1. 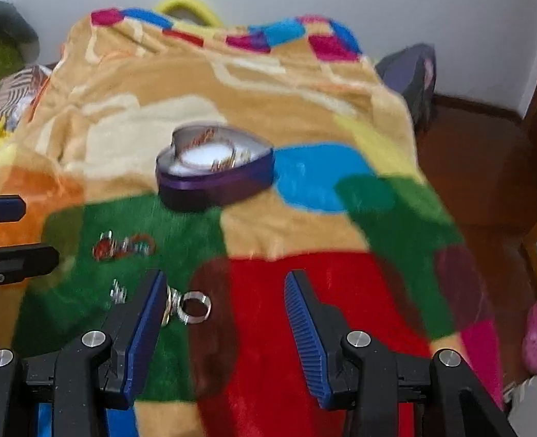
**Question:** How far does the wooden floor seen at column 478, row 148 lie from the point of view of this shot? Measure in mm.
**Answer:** 1341 mm

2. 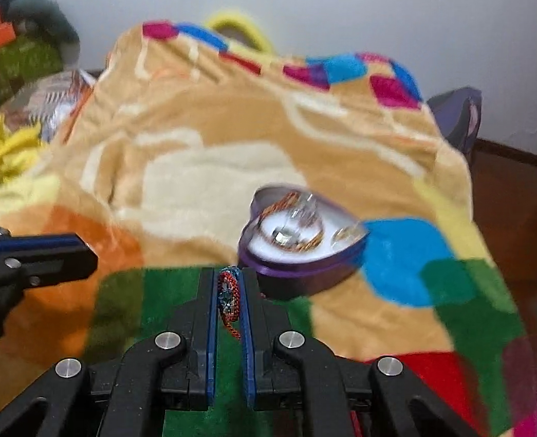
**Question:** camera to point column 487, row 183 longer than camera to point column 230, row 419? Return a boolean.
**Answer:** true

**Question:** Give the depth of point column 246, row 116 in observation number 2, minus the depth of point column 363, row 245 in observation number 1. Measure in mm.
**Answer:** 148 mm

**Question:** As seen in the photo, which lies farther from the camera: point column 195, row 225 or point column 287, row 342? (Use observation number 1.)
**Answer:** point column 195, row 225

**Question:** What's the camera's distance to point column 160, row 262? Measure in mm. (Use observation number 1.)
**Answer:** 214 mm

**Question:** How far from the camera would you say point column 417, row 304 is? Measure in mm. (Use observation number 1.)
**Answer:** 200 mm

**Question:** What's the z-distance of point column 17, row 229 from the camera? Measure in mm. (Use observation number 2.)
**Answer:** 197 mm

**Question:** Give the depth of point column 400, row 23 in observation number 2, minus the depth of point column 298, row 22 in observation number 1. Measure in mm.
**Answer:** 430 mm

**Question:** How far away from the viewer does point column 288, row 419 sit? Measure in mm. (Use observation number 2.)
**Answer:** 158 mm

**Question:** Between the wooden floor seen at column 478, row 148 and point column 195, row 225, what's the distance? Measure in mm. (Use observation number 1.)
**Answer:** 1630 mm

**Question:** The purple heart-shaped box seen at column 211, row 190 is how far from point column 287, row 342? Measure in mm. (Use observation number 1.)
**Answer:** 125 mm

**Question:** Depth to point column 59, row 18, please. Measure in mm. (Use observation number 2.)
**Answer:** 1137 mm

